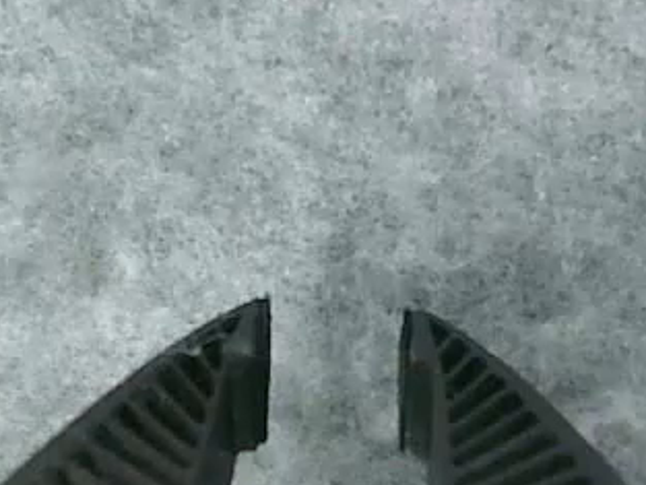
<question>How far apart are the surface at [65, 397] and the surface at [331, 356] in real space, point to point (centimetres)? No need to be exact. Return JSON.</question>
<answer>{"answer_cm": 4}</answer>
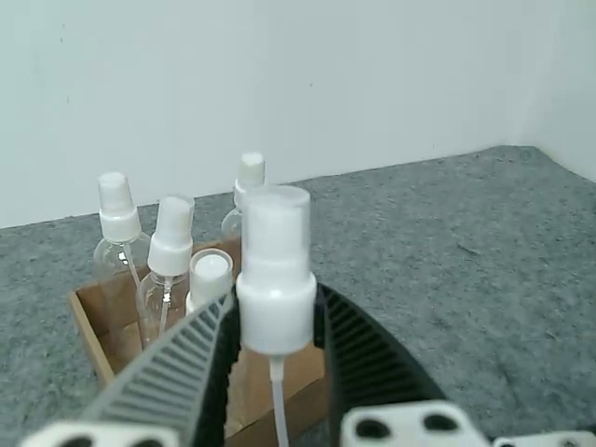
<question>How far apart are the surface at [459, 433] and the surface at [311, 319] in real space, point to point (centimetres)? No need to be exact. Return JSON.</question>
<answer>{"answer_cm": 6}</answer>
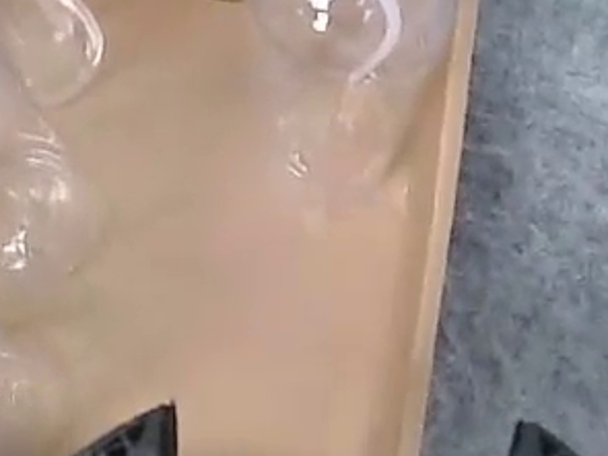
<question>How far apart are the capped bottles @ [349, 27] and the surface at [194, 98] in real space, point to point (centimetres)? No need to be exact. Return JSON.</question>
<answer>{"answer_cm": 12}</answer>
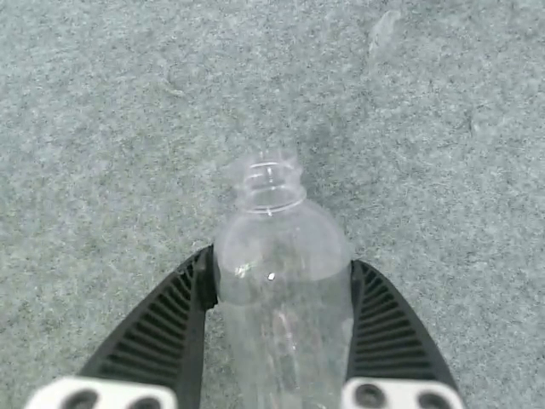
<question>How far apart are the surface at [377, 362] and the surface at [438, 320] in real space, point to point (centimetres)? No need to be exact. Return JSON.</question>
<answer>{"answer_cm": 14}</answer>
